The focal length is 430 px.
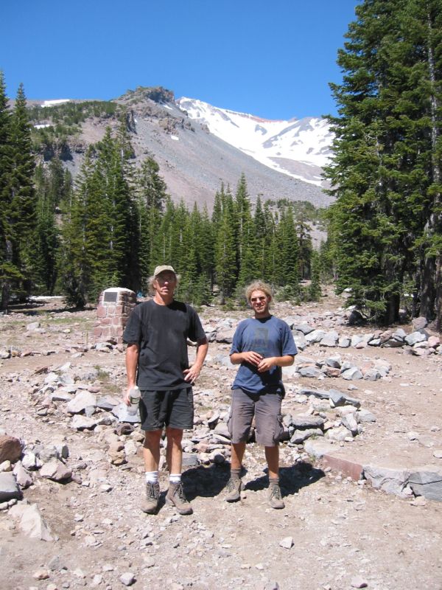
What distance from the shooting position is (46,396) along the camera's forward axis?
7094mm

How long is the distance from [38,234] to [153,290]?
5144 centimetres

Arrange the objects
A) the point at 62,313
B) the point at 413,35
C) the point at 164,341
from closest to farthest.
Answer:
the point at 164,341
the point at 413,35
the point at 62,313

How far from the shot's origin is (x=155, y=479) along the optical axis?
398 centimetres

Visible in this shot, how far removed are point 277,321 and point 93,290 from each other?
27.0 meters

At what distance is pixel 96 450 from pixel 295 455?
2468 mm

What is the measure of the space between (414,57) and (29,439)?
19.2 metres

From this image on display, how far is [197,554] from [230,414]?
1296 millimetres

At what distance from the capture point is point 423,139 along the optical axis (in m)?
16.8

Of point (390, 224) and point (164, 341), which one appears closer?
point (164, 341)

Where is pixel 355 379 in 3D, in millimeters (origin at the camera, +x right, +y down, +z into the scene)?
(2997, 1880, 9531)

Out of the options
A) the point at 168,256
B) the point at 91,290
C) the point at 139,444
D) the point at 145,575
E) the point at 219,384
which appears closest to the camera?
the point at 145,575

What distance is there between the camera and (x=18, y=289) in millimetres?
29250

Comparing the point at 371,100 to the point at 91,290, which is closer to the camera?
the point at 371,100

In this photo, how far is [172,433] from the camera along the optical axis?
159 inches

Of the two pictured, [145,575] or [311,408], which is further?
[311,408]

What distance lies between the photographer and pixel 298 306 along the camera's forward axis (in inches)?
1280

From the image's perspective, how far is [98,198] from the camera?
32281 millimetres

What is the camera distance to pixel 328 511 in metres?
4.13

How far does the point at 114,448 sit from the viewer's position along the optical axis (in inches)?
203

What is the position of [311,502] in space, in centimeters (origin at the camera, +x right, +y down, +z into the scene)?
(91, 208, 429)

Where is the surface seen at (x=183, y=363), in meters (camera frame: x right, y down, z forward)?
(-0.36, 0.65, 4.05)

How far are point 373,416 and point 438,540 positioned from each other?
3170 millimetres
